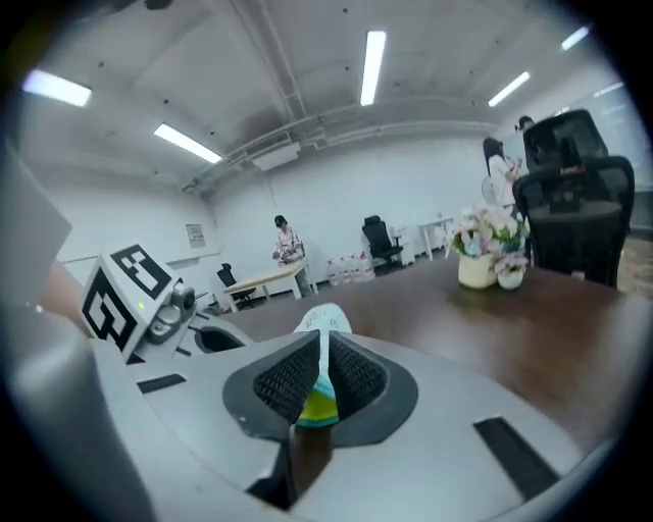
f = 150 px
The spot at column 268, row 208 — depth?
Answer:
Approximately 340 centimeters.
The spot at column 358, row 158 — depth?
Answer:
Approximately 307 centimeters.
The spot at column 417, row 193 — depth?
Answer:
Approximately 304 centimeters.
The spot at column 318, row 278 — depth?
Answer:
Approximately 347 centimeters.
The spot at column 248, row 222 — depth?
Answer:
Approximately 347 centimeters.
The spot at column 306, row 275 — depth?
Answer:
Approximately 268 centimeters.
